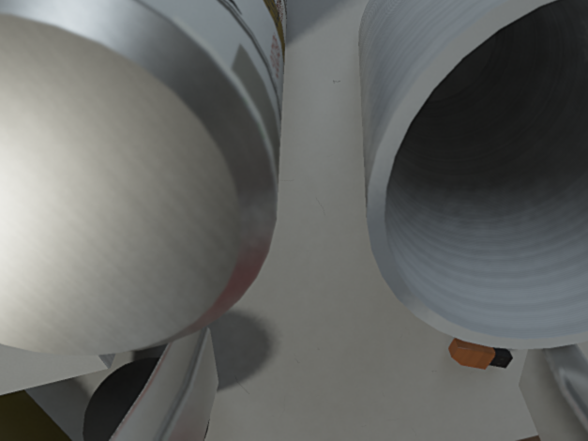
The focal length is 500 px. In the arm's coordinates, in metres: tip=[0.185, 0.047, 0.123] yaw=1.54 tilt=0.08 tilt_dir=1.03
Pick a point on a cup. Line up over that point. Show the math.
Cup: pixel (544, 157)
Spot straight below the gripper: (337, 165)
Gap right in the image ≈ 0.053 m
Gap up in the image ≈ 0.032 m
Image right, in the arm's axes = (cos(yaw), sin(yaw)) = (cos(1.54), sin(1.54)) = (0.031, 1.000)
Image up, in the arm's axes = (-sin(yaw), cos(yaw)) = (-1.000, 0.031)
Move = gap right * image right + gap up * image up = 0.053 * (0.031, 1.000) + 0.032 * (-1.000, 0.031) = (-0.030, 0.054) m
Goal = tip + move = (0.185, 0.047) + (-0.030, 0.054) = (0.155, 0.101) m
Distance to move = sqrt((-0.030)^2 + 0.054^2) = 0.062 m
Lined up before moving (within 0.02 m)? 0.062 >= 0.02, so no
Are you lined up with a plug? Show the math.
Plug: pixel (478, 355)
Spot straight below the gripper: (337, 165)
Gap right in the image ≈ 0.072 m
Gap up in the image ≈ -0.104 m
Image right, in the arm's axes = (cos(yaw), sin(yaw)) = (cos(1.54), sin(1.54)) = (0.031, 1.000)
Image up, in the arm's axes = (-sin(yaw), cos(yaw)) = (-1.000, 0.031)
Move = gap right * image right + gap up * image up = 0.072 * (0.031, 1.000) + (-0.104) * (-1.000, 0.031) = (0.106, 0.069) m
Goal = tip + move = (0.185, 0.047) + (0.106, 0.069) = (0.291, 0.116) m
Distance to move = sqrt(0.106^2 + 0.069^2) = 0.126 m
Lined up (within 0.02 m)? 0.126 >= 0.02, so no
